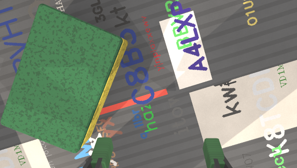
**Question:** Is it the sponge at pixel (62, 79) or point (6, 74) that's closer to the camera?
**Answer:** sponge at pixel (62, 79)

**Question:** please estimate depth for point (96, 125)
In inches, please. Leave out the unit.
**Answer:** 6.5

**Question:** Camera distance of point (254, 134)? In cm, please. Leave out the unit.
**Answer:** 15.8

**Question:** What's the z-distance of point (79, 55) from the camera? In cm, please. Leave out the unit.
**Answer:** 12.8

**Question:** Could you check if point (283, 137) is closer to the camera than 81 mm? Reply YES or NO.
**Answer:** NO

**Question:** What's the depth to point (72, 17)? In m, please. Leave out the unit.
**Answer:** 0.124

